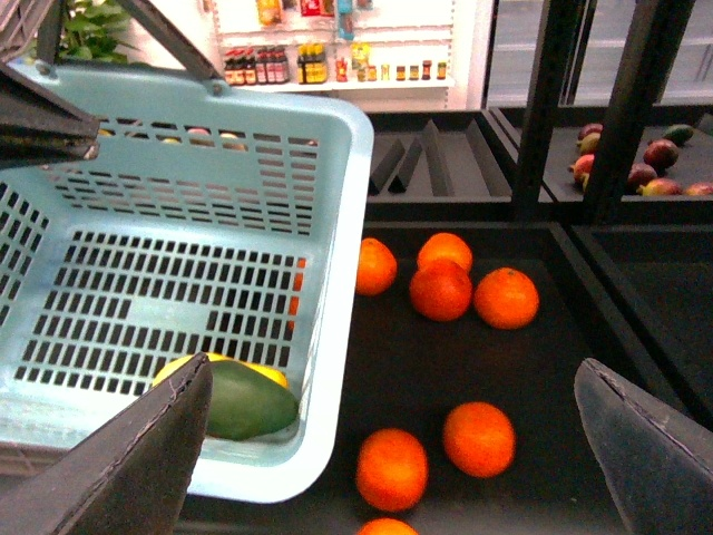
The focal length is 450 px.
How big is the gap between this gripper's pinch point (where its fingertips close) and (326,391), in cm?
17.0

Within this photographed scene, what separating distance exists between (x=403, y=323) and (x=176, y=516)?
1.540 ft

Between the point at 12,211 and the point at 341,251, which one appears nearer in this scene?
the point at 341,251

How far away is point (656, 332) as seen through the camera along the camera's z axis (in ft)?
1.912

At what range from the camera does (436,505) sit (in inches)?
17.82

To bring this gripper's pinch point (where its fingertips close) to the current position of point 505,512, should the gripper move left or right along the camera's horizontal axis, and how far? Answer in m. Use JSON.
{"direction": "right", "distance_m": 0.144}

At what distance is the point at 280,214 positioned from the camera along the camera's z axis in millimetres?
471

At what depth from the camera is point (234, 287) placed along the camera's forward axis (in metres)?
0.486

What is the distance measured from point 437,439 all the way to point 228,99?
0.410 metres

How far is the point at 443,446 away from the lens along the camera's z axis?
50.2cm

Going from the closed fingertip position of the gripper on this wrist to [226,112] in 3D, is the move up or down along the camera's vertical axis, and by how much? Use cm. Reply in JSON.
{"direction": "up", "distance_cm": 15.2}

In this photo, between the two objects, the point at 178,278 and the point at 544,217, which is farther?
the point at 544,217

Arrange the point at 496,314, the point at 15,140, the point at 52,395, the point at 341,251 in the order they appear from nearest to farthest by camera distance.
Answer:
1. the point at 15,140
2. the point at 341,251
3. the point at 52,395
4. the point at 496,314

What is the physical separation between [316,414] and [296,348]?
0.210 meters

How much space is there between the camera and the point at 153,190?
456 millimetres

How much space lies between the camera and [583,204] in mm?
827

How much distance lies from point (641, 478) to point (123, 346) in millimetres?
476

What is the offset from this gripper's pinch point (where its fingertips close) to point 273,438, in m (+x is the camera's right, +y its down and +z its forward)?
(-0.076, 0.113, 0.262)

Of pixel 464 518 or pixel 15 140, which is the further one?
pixel 464 518

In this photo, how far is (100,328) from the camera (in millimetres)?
461

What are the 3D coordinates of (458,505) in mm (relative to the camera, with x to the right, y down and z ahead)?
(105, 240, 455)

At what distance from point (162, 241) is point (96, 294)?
3.50 inches

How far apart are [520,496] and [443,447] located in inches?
3.59

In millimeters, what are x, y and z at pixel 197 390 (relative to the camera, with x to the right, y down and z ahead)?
(-33, 24, 90)

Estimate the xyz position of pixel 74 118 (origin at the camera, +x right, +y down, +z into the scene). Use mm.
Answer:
(-140, -76, 218)

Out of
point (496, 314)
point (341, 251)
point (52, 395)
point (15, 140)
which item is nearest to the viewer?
point (15, 140)

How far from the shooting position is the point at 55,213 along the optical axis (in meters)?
0.491
